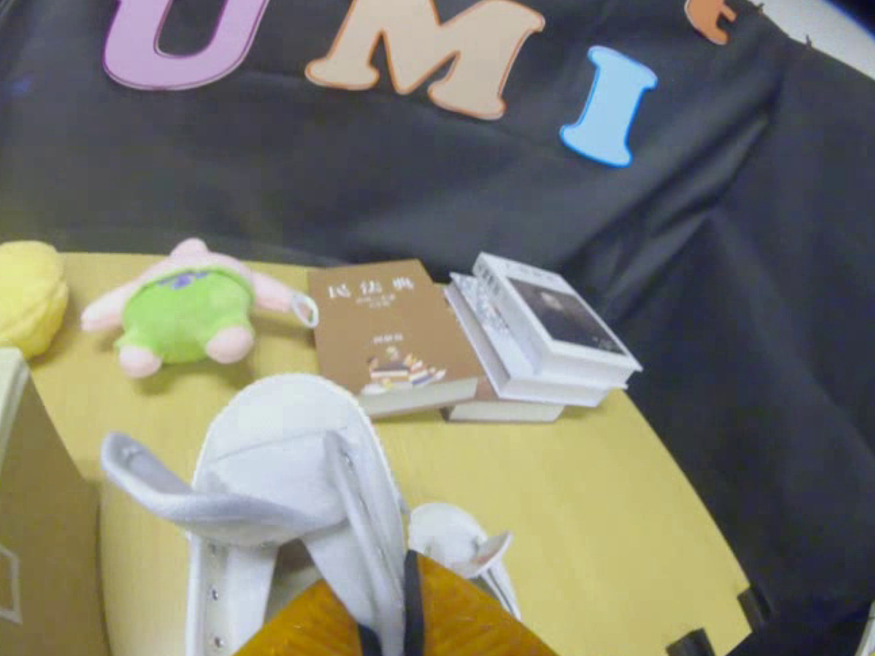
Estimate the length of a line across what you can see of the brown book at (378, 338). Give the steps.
True size ~ 16.8 cm
Edges: (317, 347), (459, 328)
Apparent size = sqrt((459 - 317)**2 + (347 - 328)**2) = 143 px
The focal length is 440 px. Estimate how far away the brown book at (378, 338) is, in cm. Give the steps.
Distance from the camera = focal length * true size / apparent size = 440 * 16.8 / 143 = 51.7 cm
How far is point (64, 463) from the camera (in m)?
0.227
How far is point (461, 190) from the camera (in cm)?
77.8
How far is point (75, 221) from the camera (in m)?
0.643
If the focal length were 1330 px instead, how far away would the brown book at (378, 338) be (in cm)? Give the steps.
Distance from the camera = focal length * true size / apparent size = 1330 * 16.8 / 143 = 156.3 cm
